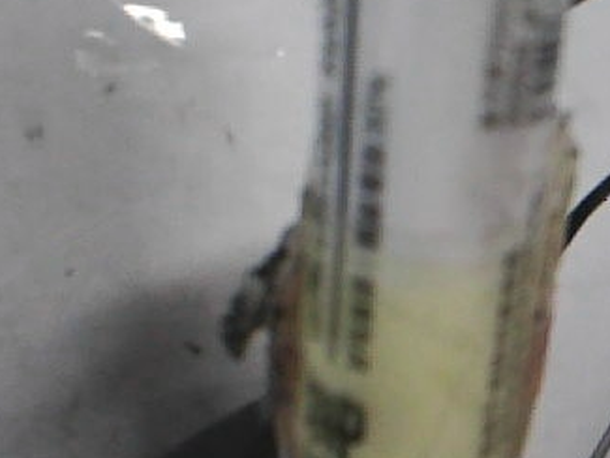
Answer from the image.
Q: Report the depth value at the marker at (x=427, y=248).
(A) 20 millimetres
(B) 58 millimetres
(C) 34 millimetres
A: B
Q: What depth would a depth sensor at the camera report for the point at (x=584, y=442)?
(A) 159 millimetres
(B) 104 millimetres
A: A
Q: Is the point at (x=175, y=278) further back in the scene than the point at (x=479, y=423)?
(A) No
(B) Yes
A: B
Q: What's the camera depth reading for the point at (x=89, y=156)?
(A) 244 millimetres
(B) 100 millimetres
(C) 382 millimetres
(D) 156 millimetres
A: B
